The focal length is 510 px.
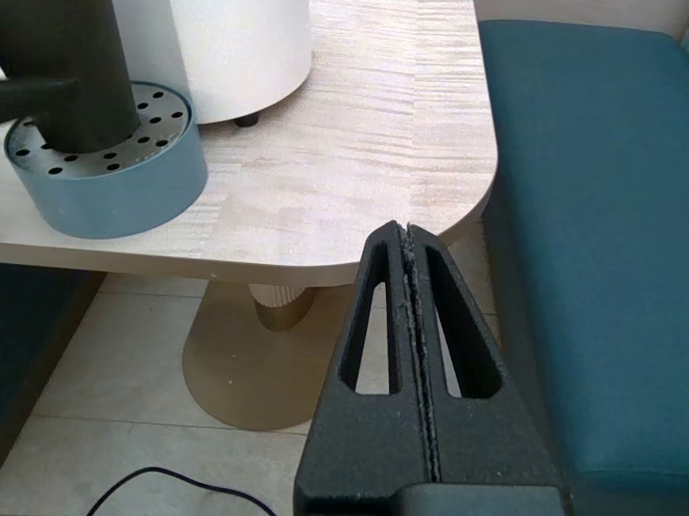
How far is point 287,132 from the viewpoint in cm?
42.6

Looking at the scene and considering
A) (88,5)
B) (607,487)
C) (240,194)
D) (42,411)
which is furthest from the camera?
(42,411)

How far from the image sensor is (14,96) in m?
0.277

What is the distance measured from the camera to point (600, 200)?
824 millimetres

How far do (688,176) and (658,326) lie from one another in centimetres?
36.3

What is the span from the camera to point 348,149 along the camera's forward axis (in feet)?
1.335

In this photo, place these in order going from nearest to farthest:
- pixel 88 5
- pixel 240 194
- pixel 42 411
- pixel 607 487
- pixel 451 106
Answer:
1. pixel 88 5
2. pixel 240 194
3. pixel 451 106
4. pixel 607 487
5. pixel 42 411

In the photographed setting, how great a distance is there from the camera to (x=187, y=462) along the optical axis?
3.156 ft

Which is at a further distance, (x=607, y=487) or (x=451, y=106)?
(x=607, y=487)

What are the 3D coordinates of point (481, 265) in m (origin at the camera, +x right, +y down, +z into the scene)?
(0.320, 0.018, 1.189)

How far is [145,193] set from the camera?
12.85 inches

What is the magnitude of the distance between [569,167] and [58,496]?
1.095 metres

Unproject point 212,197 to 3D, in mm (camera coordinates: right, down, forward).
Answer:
(-95, -43, 368)

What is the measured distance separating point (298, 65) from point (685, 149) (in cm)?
81.6

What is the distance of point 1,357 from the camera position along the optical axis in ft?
3.007

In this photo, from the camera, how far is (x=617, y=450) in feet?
1.771

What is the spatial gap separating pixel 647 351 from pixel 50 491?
1020 mm

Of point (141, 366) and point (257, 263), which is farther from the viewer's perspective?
point (141, 366)

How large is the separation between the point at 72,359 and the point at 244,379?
0.390 m

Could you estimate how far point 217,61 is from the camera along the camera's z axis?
37.9 cm

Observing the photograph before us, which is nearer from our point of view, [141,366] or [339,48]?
[339,48]

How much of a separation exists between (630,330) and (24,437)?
3.585 feet

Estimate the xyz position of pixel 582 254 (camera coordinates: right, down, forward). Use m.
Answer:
(0.351, -0.005, 0.742)
